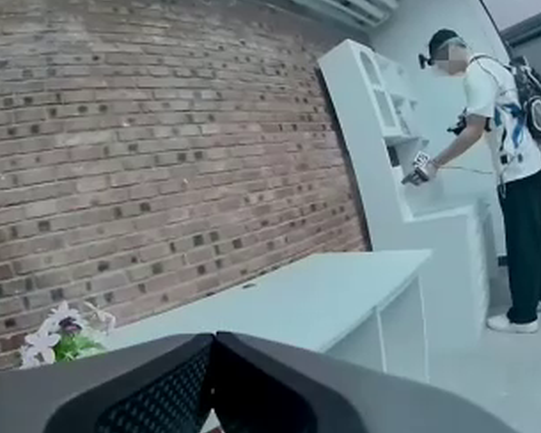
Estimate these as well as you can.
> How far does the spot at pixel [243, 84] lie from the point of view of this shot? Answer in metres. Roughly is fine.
Approximately 1.28 m.
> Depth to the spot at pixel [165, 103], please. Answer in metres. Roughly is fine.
Approximately 0.99 m.
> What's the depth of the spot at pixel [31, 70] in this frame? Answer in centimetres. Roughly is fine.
Approximately 65 cm.
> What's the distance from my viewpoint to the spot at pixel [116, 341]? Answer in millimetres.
Approximately 682 mm.
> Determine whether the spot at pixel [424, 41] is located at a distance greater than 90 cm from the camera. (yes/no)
Yes.
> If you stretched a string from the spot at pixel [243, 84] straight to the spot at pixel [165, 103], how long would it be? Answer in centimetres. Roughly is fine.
Approximately 46 cm.
